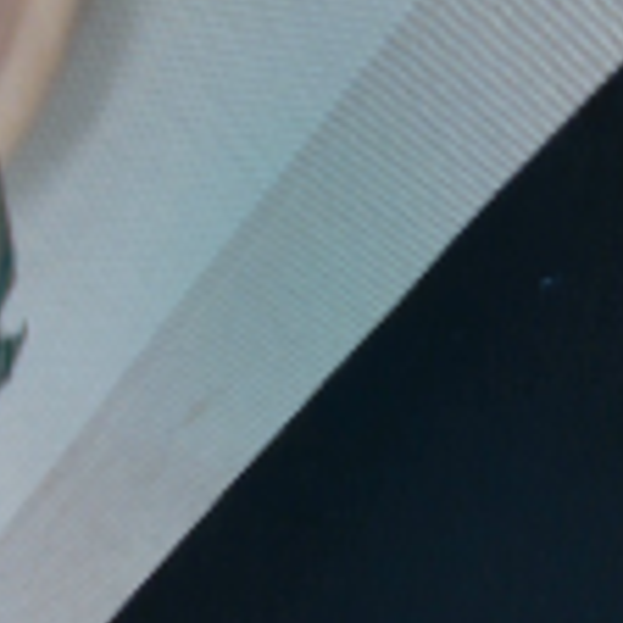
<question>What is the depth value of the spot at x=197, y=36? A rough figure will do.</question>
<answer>The spot at x=197, y=36 is at a depth of 0.15 m.</answer>
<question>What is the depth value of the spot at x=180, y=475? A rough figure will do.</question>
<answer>The spot at x=180, y=475 is at a depth of 0.20 m.</answer>
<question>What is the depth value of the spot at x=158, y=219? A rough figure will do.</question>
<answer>The spot at x=158, y=219 is at a depth of 0.17 m.</answer>
